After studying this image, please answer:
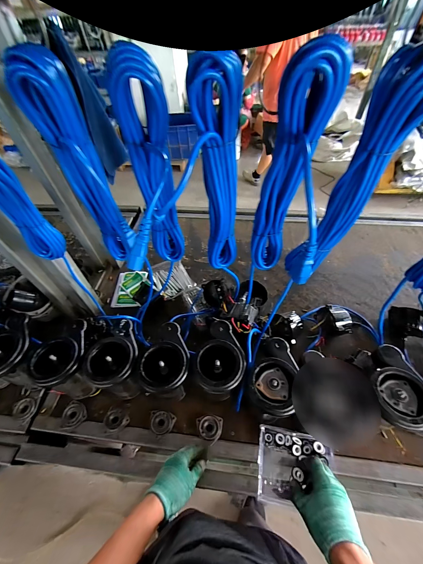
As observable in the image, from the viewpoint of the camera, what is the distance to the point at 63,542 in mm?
1055

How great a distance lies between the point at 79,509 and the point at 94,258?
1.20 meters

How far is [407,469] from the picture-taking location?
54.5 centimetres

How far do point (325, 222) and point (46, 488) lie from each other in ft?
5.31

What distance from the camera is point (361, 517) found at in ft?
3.38

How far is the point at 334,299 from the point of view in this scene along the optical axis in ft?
2.77

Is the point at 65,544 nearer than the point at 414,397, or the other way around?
the point at 414,397

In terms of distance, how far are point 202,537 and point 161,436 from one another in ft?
0.83

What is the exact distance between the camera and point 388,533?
1.02 metres

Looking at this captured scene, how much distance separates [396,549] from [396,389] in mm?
1110

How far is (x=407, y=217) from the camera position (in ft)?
3.53

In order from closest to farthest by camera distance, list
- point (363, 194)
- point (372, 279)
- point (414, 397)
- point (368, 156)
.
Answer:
point (368, 156) → point (363, 194) → point (414, 397) → point (372, 279)

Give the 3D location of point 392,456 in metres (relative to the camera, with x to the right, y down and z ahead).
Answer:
(0.430, 0.415, 0.558)

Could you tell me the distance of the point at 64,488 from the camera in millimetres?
1126

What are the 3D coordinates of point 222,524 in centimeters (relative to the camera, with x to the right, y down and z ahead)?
(1.9, 41.7, 40.4)

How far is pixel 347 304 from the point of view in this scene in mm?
828

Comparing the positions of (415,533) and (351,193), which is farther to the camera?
(415,533)

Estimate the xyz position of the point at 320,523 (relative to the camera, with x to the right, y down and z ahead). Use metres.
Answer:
(0.176, 0.392, 0.380)

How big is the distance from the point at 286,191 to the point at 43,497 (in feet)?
5.35

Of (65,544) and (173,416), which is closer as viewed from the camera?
(173,416)

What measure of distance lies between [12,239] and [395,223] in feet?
4.61

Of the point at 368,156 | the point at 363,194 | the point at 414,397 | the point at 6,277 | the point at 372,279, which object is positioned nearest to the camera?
the point at 368,156

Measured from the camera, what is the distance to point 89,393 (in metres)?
0.66
